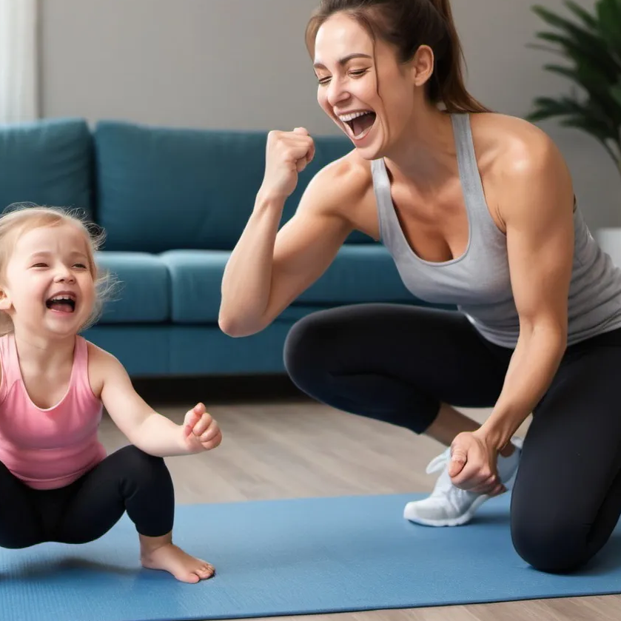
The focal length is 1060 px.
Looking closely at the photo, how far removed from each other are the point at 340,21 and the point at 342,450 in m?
1.22

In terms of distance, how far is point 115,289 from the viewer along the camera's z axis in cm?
295

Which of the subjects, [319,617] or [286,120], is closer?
[319,617]

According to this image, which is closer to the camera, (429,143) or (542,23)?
(429,143)

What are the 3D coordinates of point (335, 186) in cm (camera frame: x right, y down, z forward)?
(4, -21, 177)

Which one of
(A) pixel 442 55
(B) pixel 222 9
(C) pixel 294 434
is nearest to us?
(A) pixel 442 55

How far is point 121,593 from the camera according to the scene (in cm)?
144

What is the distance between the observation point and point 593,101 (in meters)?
4.65

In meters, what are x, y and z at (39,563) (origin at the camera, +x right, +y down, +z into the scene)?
(-0.40, 0.38, 1.57)

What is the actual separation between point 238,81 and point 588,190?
1.80 metres

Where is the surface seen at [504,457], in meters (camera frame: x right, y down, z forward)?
(0.35, 0.27, 1.93)

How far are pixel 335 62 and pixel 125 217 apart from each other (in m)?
2.22

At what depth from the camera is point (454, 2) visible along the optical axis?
4766 mm

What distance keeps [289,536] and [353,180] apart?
1.96 feet

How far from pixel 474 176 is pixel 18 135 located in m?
2.34

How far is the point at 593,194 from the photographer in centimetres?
513

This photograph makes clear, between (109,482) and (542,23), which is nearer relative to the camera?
(109,482)

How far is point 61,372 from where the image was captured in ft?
5.07

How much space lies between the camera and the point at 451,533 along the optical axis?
5.85 ft

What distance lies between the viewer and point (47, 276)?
1482 millimetres

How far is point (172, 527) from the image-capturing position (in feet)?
5.54

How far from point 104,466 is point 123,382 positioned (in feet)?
0.41

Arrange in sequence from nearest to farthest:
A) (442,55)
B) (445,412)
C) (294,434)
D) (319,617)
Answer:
(319,617)
(442,55)
(445,412)
(294,434)
